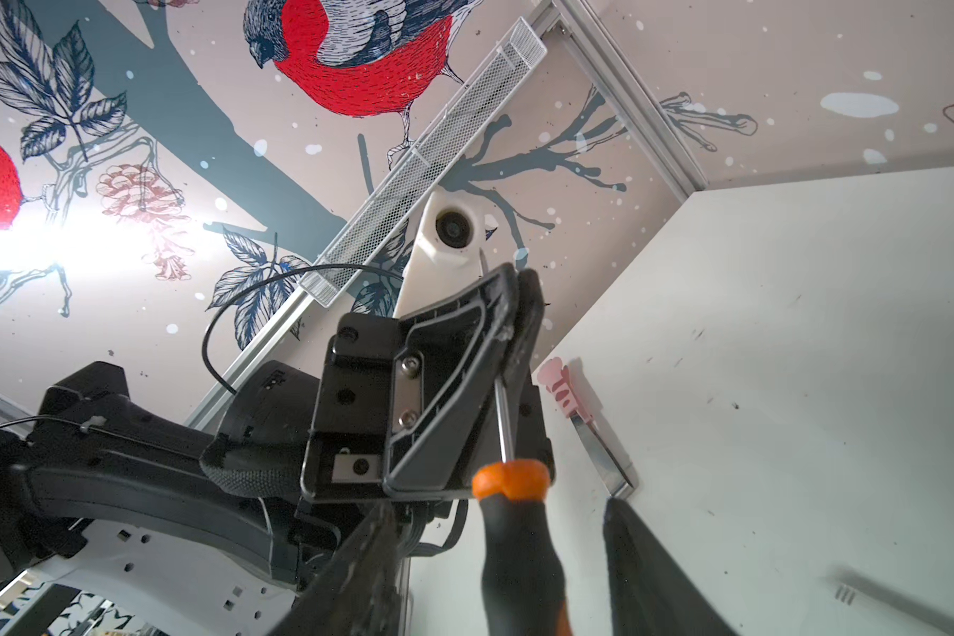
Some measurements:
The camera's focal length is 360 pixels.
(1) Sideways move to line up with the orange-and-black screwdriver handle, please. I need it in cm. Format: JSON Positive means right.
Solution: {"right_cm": 0.5}
